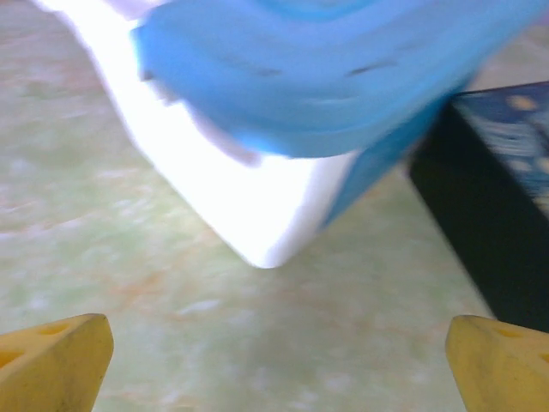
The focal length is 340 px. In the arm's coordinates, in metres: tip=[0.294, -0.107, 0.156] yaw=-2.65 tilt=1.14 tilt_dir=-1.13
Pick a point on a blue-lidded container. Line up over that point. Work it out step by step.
Blue-lidded container: at (283, 112)
Where the gripper would land: (255, 384)
Gap right in the picture: about -0.003 m
Gap up in the picture: about 0.037 m
Picture right, in the arm's axes = (cos(yaw), sin(yaw)) = (cos(-2.65), sin(-2.65)) = (-0.882, -0.472)
Picture up, in the arm's axes = (-sin(yaw), cos(yaw)) = (0.472, -0.882)
Move = gap right * picture right + gap up * picture up = -0.003 * (-0.882, -0.472) + 0.037 * (0.472, -0.882) = (0.020, -0.031) m
Target = tip + move = (0.294, -0.107) + (0.020, -0.031) = (0.314, -0.138) m
Distance to move = sqrt(0.020^2 + (-0.031)^2) = 0.037 m
Lined up before the move (within 0.02 m)? 0.037 >= 0.02, so no
